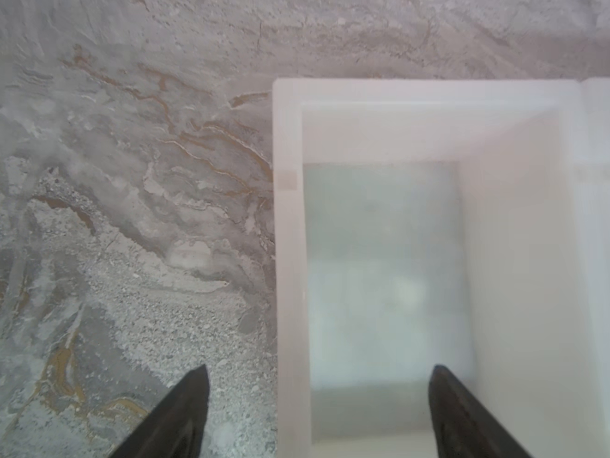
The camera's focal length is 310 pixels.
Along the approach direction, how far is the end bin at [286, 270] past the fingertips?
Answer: approximately 0.9 inches
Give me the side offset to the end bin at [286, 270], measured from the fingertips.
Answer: 0.4 inches to the left
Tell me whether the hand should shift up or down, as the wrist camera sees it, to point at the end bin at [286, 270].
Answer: up
